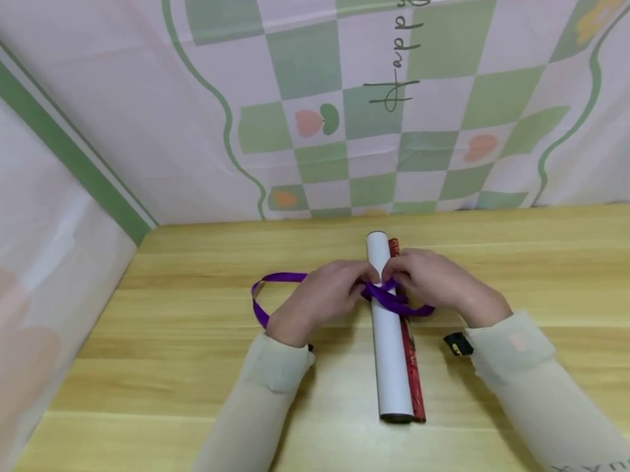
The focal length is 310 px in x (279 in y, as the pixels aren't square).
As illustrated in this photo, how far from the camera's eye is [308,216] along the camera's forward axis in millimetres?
672

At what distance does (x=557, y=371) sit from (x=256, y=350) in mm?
308

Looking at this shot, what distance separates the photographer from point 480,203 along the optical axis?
62.9 cm

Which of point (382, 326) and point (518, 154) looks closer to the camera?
point (382, 326)

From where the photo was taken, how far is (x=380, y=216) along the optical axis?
0.658 m

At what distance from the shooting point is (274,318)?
37.8 cm

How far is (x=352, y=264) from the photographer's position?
42.2cm

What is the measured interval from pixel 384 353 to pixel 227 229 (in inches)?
17.44

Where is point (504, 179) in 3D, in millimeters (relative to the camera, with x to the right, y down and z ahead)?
(342, -114, 570)

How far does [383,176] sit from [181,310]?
1.461 feet

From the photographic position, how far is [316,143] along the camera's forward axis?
49.5cm

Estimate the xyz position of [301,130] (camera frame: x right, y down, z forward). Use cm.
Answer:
(-2.1, -17.7, 47.3)

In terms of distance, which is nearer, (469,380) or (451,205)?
(469,380)

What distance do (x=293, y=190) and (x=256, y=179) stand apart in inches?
2.83

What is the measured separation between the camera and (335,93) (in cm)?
42.9

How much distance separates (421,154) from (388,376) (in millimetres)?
375

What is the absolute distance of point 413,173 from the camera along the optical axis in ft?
1.822

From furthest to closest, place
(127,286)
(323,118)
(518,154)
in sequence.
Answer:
(127,286), (518,154), (323,118)

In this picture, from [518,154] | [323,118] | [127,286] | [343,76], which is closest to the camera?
[343,76]

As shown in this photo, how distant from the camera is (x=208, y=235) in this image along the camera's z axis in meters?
0.691

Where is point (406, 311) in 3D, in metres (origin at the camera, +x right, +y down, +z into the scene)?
(0.136, 0.125, 0.470)

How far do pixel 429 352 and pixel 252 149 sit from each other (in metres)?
0.435

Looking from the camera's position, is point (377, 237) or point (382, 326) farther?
point (377, 237)
